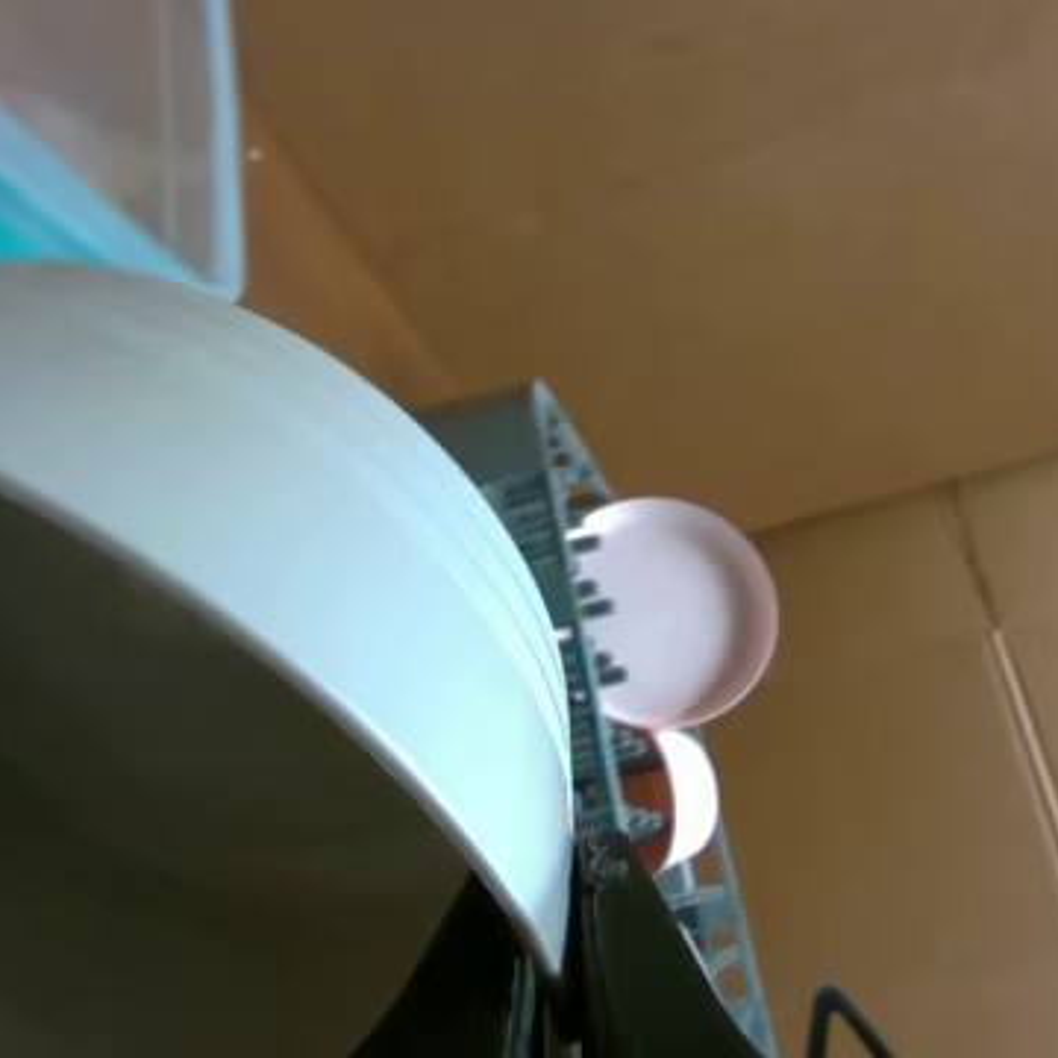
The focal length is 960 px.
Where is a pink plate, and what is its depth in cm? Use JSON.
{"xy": [686, 630], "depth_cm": 75.3}
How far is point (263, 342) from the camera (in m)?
0.089
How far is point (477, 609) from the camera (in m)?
0.083
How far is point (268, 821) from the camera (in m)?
0.135
